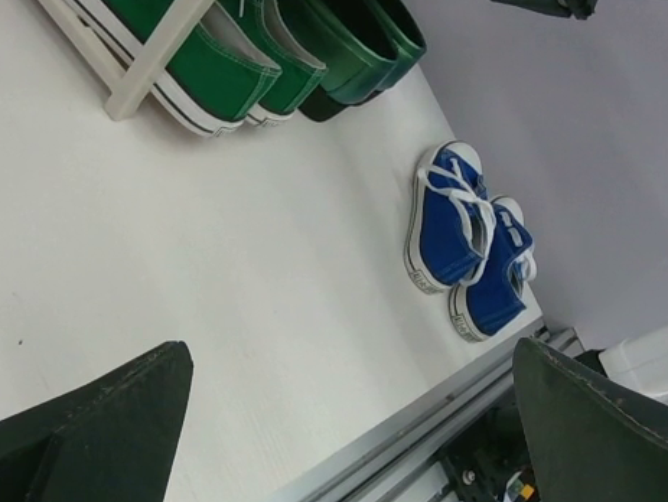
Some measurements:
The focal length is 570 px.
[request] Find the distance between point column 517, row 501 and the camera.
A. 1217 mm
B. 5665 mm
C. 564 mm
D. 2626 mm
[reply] C
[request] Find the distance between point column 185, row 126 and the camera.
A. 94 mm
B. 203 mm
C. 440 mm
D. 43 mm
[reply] C
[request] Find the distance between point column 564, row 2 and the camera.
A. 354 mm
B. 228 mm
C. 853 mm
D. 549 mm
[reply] D
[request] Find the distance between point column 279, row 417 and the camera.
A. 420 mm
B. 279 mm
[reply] A
